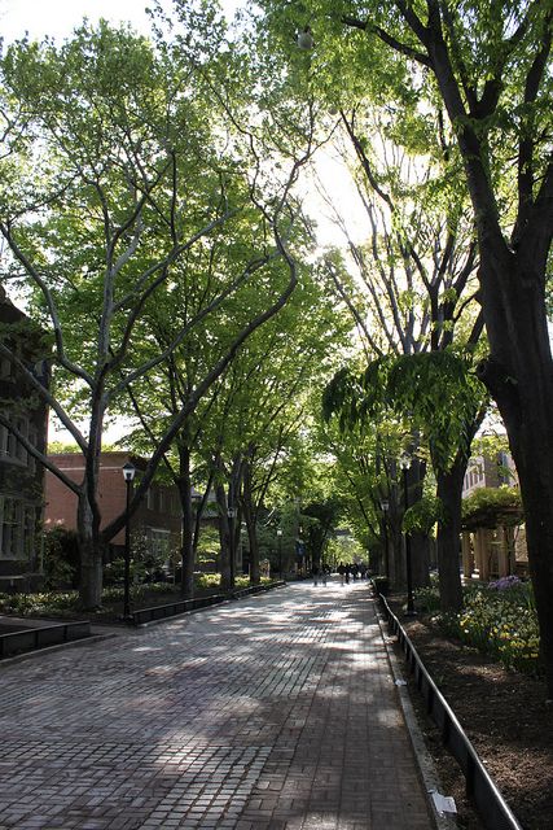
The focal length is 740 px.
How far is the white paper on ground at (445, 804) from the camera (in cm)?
530.5
